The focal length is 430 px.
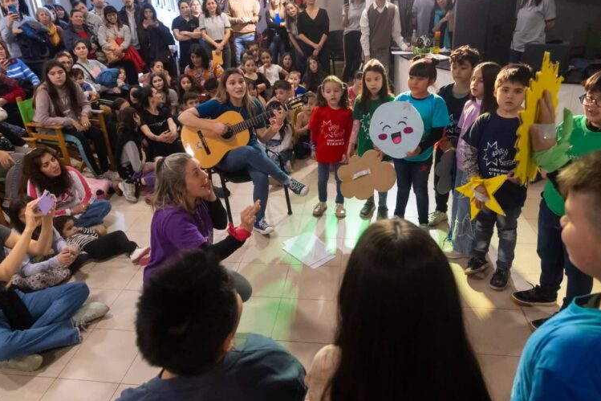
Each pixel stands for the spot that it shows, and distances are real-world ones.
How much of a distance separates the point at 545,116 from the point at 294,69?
5371 mm

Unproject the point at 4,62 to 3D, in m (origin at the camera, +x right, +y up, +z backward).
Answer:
(-3.53, 1.65, -5.02)

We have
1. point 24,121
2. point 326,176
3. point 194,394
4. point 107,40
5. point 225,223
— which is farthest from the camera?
point 107,40

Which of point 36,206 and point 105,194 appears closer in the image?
point 36,206

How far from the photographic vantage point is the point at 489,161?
2.43 m

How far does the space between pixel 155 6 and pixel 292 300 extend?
44.4 feet

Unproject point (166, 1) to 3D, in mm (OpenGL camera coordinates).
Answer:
(-3584, 5322, -11173)

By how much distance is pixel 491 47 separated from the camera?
522cm

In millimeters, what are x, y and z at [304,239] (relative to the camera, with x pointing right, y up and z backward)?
(31, -316, -3544)

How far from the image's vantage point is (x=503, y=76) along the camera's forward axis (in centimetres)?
223

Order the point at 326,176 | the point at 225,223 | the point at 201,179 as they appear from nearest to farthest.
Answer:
1. the point at 201,179
2. the point at 225,223
3. the point at 326,176

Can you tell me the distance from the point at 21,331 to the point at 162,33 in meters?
5.43

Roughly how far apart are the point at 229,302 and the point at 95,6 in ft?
23.7

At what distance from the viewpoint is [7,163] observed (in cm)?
374

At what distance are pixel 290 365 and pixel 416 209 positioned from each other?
2.73 meters

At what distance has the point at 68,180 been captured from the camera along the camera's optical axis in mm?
3482

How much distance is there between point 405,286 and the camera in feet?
2.90

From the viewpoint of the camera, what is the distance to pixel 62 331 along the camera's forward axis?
2.58 m

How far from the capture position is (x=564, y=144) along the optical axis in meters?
2.03

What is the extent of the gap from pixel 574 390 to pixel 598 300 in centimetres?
24

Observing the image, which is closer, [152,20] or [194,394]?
[194,394]

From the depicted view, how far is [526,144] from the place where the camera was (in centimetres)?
213

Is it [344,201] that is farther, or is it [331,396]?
[344,201]
